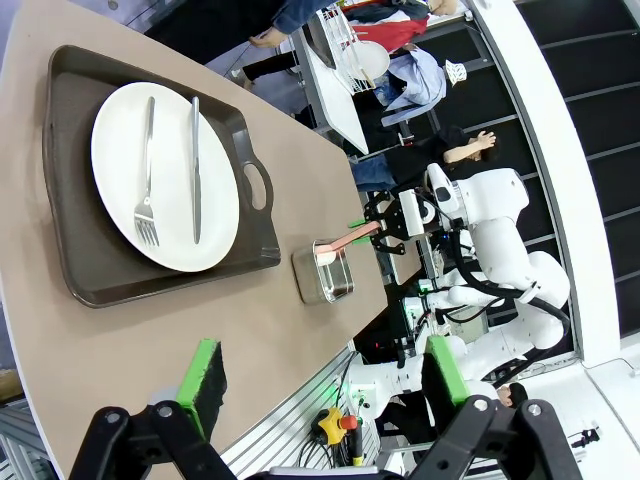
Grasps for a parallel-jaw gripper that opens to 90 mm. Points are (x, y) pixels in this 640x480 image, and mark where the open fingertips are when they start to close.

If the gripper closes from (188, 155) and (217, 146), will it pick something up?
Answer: Yes

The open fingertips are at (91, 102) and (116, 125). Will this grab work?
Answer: Yes

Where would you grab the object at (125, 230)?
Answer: [[118, 79], [134, 110]]

